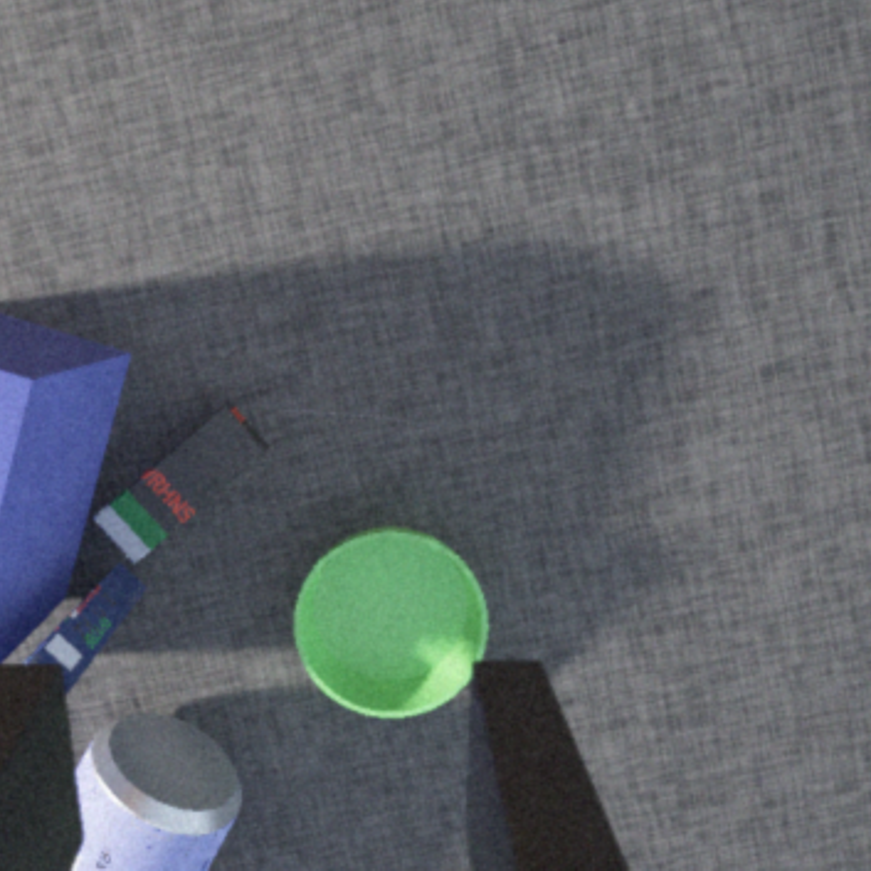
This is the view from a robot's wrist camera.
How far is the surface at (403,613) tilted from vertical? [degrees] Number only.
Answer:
90
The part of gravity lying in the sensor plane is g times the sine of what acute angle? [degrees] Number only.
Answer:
11
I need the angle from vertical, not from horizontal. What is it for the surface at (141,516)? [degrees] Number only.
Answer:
90
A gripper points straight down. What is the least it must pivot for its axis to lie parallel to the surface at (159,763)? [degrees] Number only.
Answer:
0
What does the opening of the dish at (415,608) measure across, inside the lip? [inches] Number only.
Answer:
2.4
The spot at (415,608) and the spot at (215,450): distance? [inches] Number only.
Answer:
3.5
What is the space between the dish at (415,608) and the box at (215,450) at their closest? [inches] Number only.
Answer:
1.5
